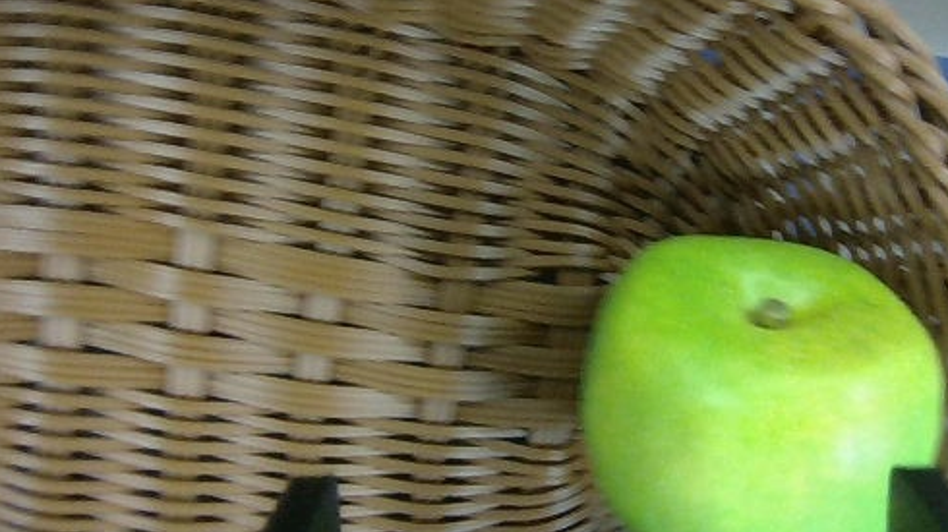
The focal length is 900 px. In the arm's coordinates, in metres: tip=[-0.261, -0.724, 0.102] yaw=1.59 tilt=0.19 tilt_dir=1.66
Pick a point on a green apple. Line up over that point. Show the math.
Green apple: at (755, 351)
Going straight down, the gripper lands at: (525, 346)
Offset right in the image ≈ 0.041 m
Offset up in the image ≈ 0.013 m
Image right, in the arm's axes = (cos(yaw), sin(yaw)) = (cos(1.59), sin(1.59)) = (-0.019, 1.000)
Image up, in the arm's axes = (-sin(yaw), cos(yaw)) = (-1.000, -0.019)
Move = offset right * image right + offset up * image up = 0.041 * (-0.019, 1.000) + 0.013 * (-1.000, -0.019) = (-0.014, 0.041) m
New position = tip + move = (-0.261, -0.724) + (-0.014, 0.041) = (-0.275, -0.683) m
Distance to move = sqrt((-0.014)^2 + 0.041^2) = 0.043 m
Already lined up (within 0.02 m)? 0.043 >= 0.02, so no
